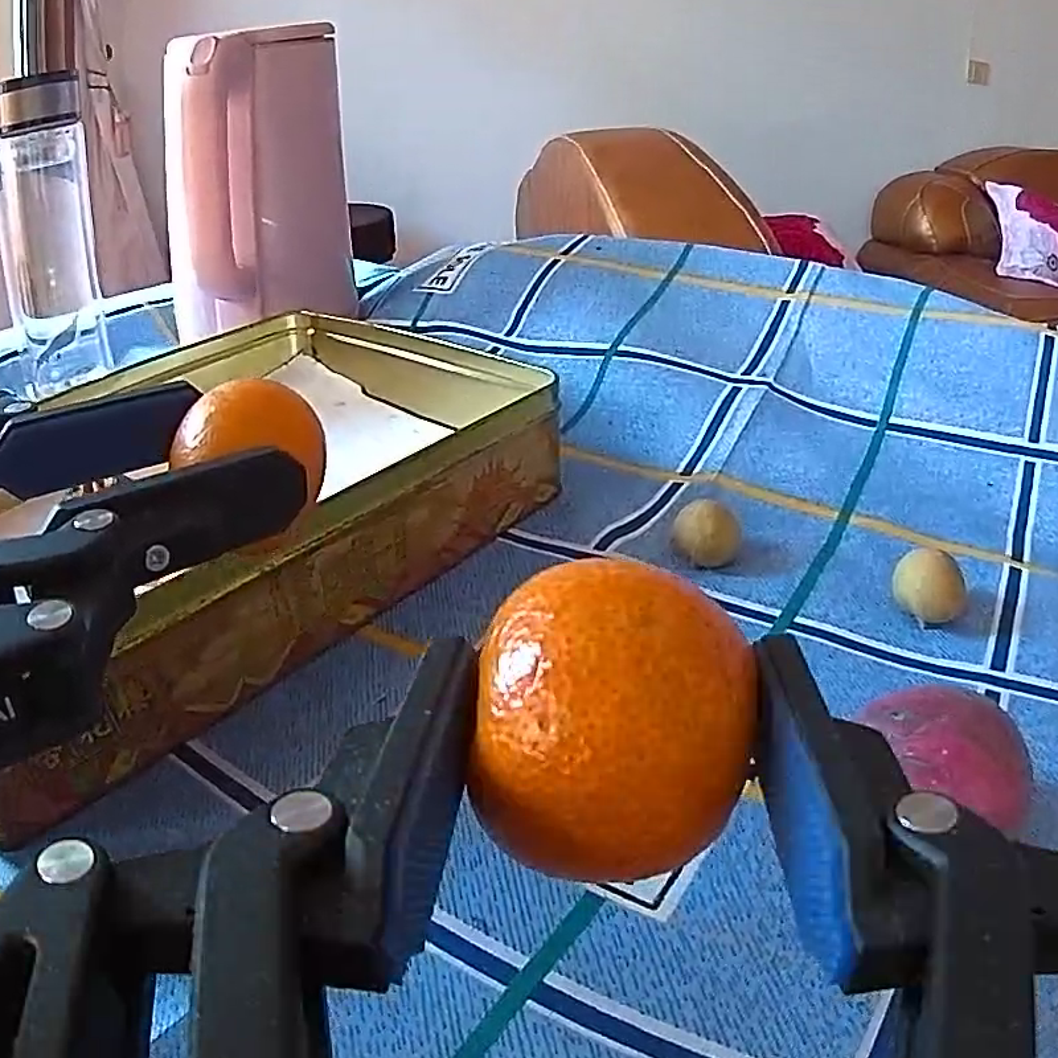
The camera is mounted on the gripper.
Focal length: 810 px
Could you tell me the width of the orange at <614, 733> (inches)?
1.4 inches
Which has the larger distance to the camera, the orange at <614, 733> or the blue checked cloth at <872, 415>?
the blue checked cloth
